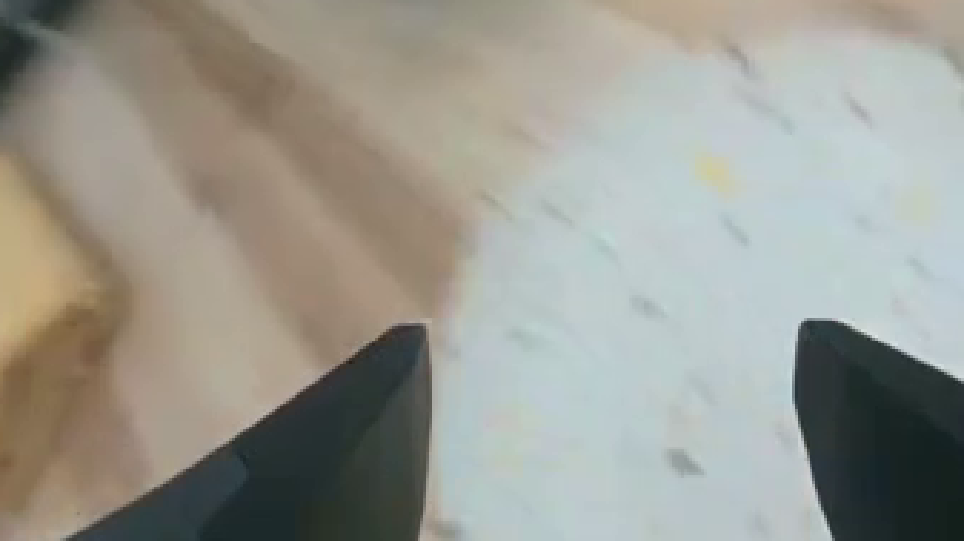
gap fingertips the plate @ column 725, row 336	165 mm
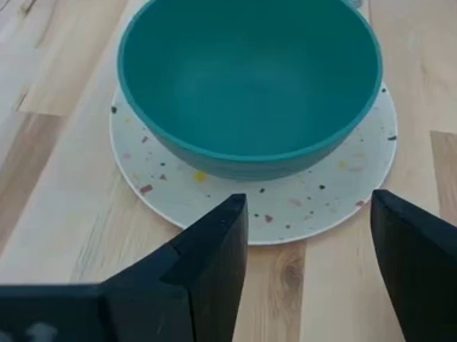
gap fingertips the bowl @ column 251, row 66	196 mm
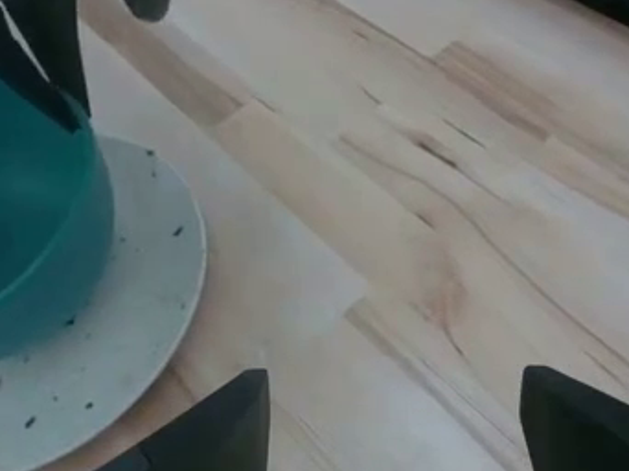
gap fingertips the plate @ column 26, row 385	239 mm
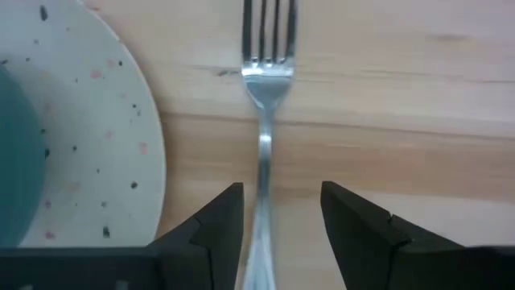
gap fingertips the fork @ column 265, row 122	42 mm
